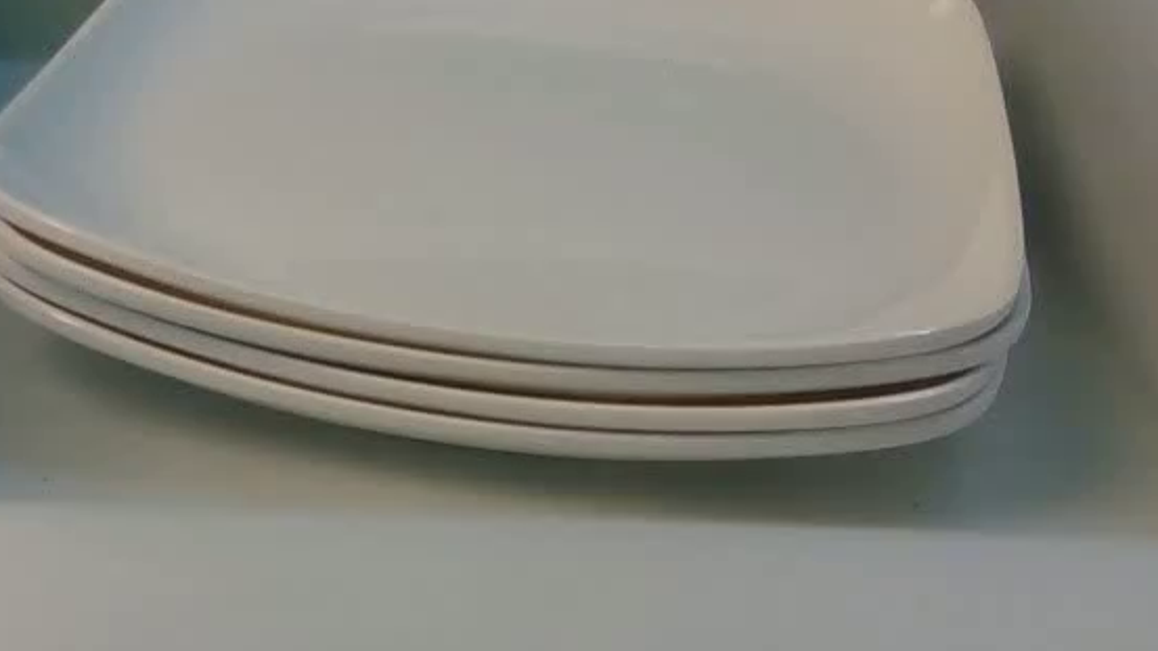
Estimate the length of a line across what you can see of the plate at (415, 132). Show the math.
True size ≈ 23.0 cm
Edges: (30, 84), (1017, 197)
Size in pixels = sqrt((1017 - 30)^2 + (197 - 84)^2) = 993 px
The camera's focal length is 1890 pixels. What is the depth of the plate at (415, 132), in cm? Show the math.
Distance from the camera = focal length * true size / size in pixels = 1890 * 23.0 / 993 = 43.8 cm
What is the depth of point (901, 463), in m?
0.425
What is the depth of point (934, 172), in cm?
44.9
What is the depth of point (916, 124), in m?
0.473
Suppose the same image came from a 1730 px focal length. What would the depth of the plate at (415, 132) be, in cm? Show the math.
Distance from the camera = focal length * true size / size in pixels = 1730 * 23.0 / 993 = 40.1 cm
